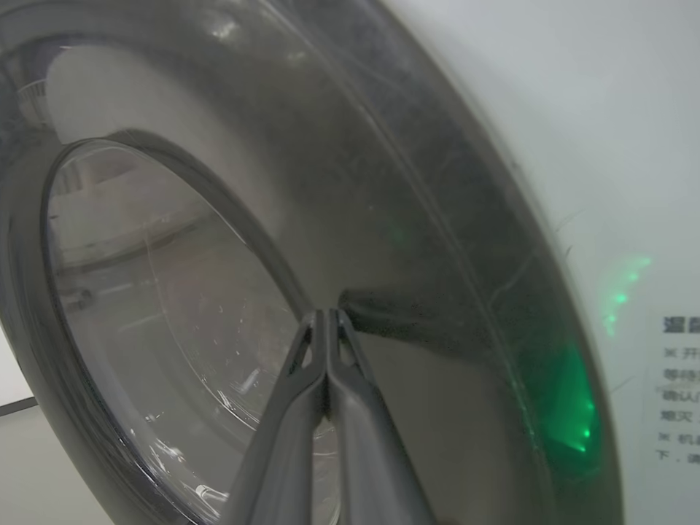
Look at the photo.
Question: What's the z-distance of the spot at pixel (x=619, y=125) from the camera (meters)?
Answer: 0.091 m

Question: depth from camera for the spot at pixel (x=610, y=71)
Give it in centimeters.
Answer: 8.8 cm

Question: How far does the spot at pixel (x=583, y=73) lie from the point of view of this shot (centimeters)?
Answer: 9.1 cm

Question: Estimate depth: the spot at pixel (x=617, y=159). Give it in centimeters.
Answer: 9.3 cm

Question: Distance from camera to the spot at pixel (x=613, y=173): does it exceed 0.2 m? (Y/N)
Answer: N

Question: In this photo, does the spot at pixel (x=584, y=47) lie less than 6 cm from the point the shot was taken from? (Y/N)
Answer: N

